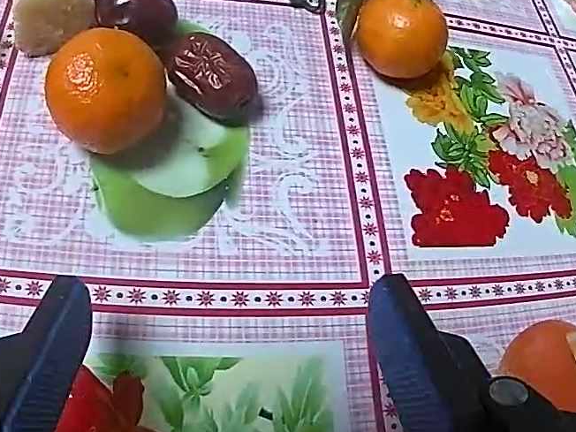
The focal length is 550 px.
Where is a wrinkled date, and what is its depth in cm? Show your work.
Pixel: (212, 90)
Edges: (192, 107), (235, 50)
Span in pixels = √((235 − 192)² + (107 − 50)²) = 71 px
True span ≈ 2.3 cm
Distance from the camera = focal length × true span / span in pixels = 550 × 2.3 / 71 = 17.8 cm
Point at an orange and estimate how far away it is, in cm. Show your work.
Pixel: (106, 90)
Edges: (62, 45), (151, 135)
Span in pixels = √((151 − 62)² + (135 − 45)²) = 127 px
True span ≈ 3.6 cm
Distance from the camera = focal length × true span / span in pixels = 550 × 3.6 / 127 = 15.6 cm
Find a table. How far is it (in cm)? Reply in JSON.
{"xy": [477, 130], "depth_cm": 19.3}
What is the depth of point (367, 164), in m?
0.178
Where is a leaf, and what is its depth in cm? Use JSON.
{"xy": [352, 0], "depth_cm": 18.9}
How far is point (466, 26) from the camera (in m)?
0.226
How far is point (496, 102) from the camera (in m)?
0.203
